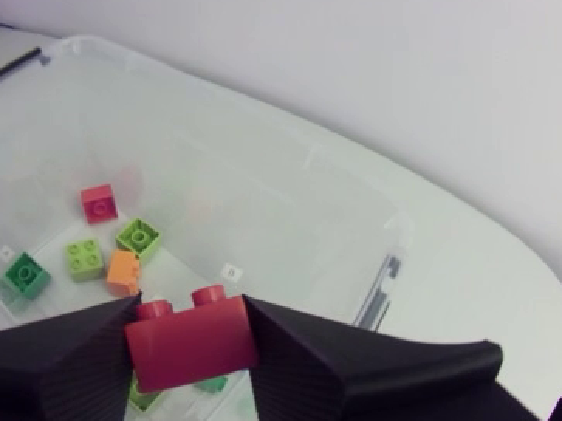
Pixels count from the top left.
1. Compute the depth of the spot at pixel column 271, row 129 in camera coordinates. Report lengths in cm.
19.8
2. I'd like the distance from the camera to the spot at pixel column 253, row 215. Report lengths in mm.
244
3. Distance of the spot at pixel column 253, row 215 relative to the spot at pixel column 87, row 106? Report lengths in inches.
6.8
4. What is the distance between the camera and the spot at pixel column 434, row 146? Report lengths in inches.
18.3
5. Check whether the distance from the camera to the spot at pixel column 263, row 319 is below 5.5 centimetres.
no
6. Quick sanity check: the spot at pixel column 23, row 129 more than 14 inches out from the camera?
no
